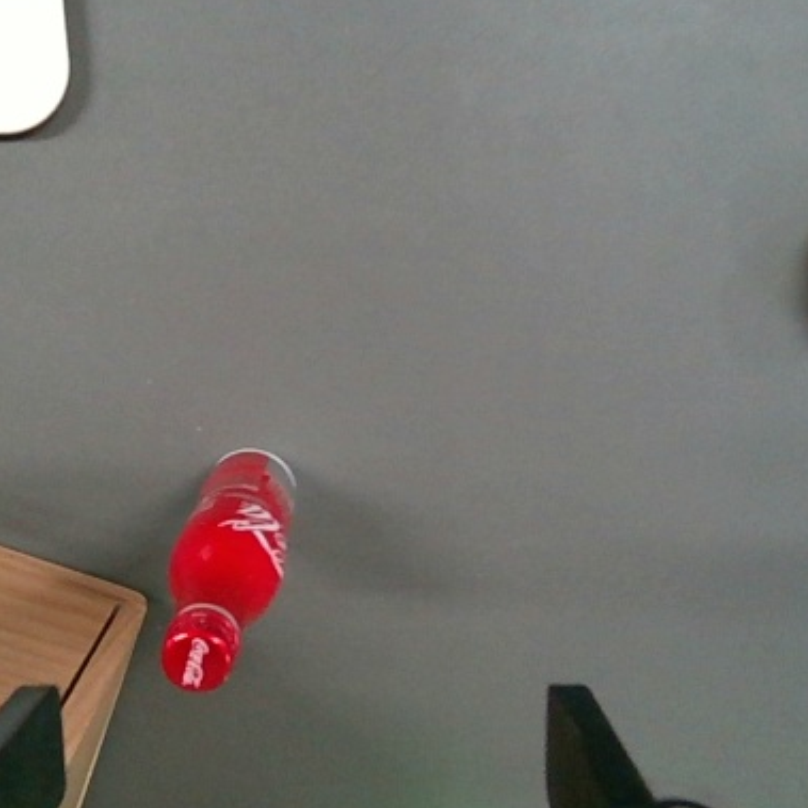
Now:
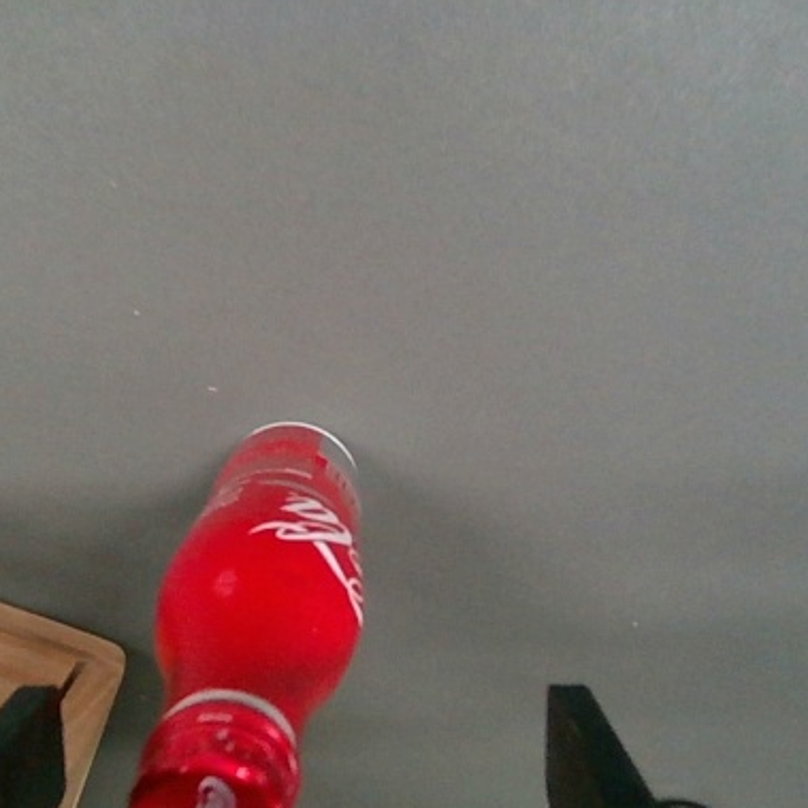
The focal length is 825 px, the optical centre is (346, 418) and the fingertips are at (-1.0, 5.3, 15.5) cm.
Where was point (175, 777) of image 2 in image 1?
[181, 639]
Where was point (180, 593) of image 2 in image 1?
[181, 559]
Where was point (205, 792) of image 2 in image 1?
[195, 644]
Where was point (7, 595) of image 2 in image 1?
[70, 562]
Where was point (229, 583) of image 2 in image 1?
[207, 552]
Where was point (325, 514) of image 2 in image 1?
[262, 513]
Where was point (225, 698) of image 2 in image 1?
[204, 607]
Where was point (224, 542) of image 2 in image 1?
[204, 531]
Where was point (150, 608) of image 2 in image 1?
[165, 567]
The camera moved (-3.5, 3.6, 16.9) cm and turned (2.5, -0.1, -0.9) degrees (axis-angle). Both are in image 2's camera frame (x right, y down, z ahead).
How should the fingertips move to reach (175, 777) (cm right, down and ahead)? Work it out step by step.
In image 1: (181, 639)
Lens distortion: small
Without the rotation = (181, 639) rotated by (-2.5, 0.1, 0.9) degrees = (177, 675)
Parallax in y = 675 − 777 = -102 px
Pixels from centre = 675 − 418 = 257 px
Depth = (focal length × move down − pixels from centre × move ahead) ÷ parallax = (825 × 3.6 − 257 × 16.9) ÷ (-102) = (2970 − 4343.3) ÷ (-102) = -1373.3 ÷ (-102) = 13.5 cm
Right of the camera = (x − centre x) × depth ÷ focal length = (175 − 346) × 13.5 ÷ 825 = -2.8 cm
Down from the camera = (y − centre y) × depth ÷ focal length = (777 − 418) × 13.5 ÷ 825 = 5.9 cm
Offset = (right, down, depth) − fingertips = (-2.8, 5.9, 13.5) − (-1.0, 5.3, 15.5) = (-1.8, 0.6, -2.0) cm
Between the fingers? yes
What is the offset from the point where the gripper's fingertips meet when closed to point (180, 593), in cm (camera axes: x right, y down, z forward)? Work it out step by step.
In image 1: (181, 559)
Lens distortion: small
Without the rotation = (181, 559) rotated by (-2.5, 0.1, 0.9) degrees = (179, 594)
Parallax in x = 179 − 180 = -1 px, too small to triangulate
Estimated depth ≈ 20.2 cm
Right of the camera = (x − centre x) × depth ÷ focal length = (180 − 346) × 20.2 ÷ 825 = -4.1 cm
Down from the camera = (y − centre y) × depth ÷ focal length = (593 − 418) × 20.2 ÷ 825 = 4.3 cm
Offset = (right, down, depth) − fingertips = (-4.1, 4.3, 20.2) − (-1.0, 5.3, 15.5) = (-3.1, -1.0, 4.7) cm
Between the fingers? no
